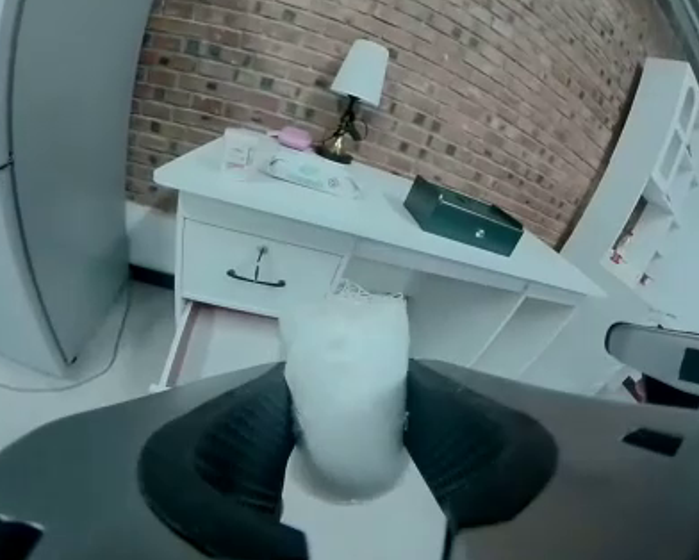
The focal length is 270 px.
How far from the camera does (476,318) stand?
33.46 inches

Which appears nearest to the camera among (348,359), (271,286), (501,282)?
(348,359)

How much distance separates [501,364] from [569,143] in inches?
45.37

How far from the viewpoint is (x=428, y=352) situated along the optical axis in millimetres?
1057

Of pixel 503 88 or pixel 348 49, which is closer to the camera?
pixel 348 49

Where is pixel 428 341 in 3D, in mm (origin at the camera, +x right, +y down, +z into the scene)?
(317, 253, 1073)

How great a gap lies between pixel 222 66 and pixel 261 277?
2.479 feet

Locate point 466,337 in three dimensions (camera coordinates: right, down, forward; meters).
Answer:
(0.391, 0.203, 0.880)

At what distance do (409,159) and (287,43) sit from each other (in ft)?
2.061

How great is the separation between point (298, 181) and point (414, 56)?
29.28 inches

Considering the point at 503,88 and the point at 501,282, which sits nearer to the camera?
the point at 501,282

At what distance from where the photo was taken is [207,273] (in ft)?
1.702

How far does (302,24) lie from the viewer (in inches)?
24.88

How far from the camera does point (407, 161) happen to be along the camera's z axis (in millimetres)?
996

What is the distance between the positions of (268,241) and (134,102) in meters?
0.850

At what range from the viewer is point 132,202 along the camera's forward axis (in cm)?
87.4

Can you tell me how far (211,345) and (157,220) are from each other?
2.064ft

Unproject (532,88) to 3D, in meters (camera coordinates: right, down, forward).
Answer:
(0.821, -0.805, 0.861)

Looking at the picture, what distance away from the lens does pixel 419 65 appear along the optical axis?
2.526 ft

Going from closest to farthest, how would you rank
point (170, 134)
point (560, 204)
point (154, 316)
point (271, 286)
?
point (271, 286) < point (170, 134) < point (154, 316) < point (560, 204)

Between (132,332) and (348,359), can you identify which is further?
(132,332)

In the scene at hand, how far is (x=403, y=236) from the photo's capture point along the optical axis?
47.3 cm

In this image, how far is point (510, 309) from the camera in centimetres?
72.8
